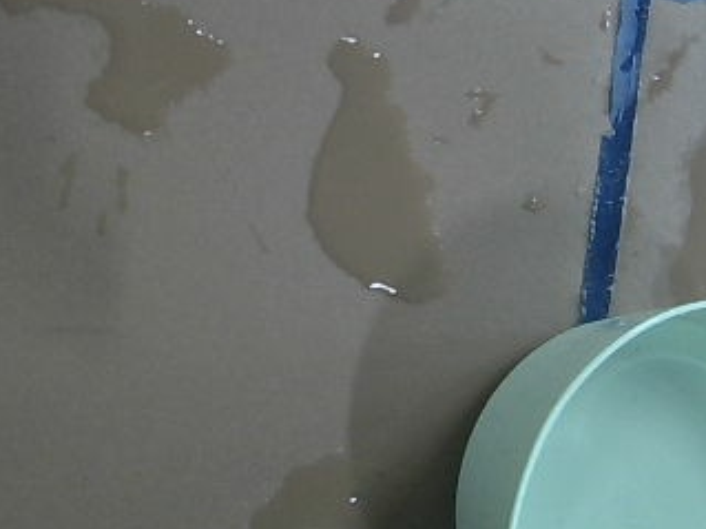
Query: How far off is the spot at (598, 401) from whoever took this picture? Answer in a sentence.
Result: It's roughly 28.3 cm from the lens.
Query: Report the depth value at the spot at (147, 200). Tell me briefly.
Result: About 24.0 cm.
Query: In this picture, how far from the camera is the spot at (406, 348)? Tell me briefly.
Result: Close to 27.0 cm.
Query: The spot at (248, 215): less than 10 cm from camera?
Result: Nope
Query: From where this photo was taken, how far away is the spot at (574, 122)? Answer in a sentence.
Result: The camera is 28.5 cm from the spot at (574, 122).
